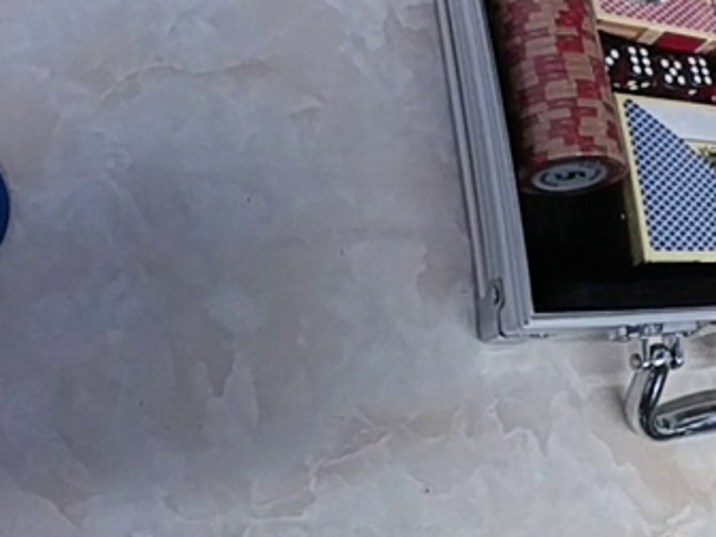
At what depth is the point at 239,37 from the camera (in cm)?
25.5

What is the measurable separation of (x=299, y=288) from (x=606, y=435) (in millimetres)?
120

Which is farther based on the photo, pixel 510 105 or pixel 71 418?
pixel 510 105

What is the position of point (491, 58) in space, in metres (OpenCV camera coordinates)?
(0.045, -0.069, 0.242)

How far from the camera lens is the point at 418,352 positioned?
243mm

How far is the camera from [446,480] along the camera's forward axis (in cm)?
23.5

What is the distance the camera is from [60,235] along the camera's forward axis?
0.724ft

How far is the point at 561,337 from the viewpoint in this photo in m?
0.255

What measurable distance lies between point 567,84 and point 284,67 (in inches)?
3.84

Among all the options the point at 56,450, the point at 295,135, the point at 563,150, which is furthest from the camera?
the point at 295,135

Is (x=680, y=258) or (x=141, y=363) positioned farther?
(x=680, y=258)

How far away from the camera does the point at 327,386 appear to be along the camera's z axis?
0.762 ft

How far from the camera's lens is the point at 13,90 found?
0.227 meters

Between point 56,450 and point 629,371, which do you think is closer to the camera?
point 56,450

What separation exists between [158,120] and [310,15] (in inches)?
2.75

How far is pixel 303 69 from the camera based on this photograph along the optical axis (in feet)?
0.846

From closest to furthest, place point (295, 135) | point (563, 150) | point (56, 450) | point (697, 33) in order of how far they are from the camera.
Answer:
point (56, 450)
point (563, 150)
point (295, 135)
point (697, 33)

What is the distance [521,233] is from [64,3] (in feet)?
0.571

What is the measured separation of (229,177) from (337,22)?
0.246 feet

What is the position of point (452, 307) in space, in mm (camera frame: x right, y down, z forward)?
(32, 13, 250)

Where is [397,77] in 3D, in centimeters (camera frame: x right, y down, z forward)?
(1.5, -6.9, 26.7)

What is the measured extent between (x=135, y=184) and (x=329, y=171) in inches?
2.53

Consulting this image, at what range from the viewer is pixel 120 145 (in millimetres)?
233
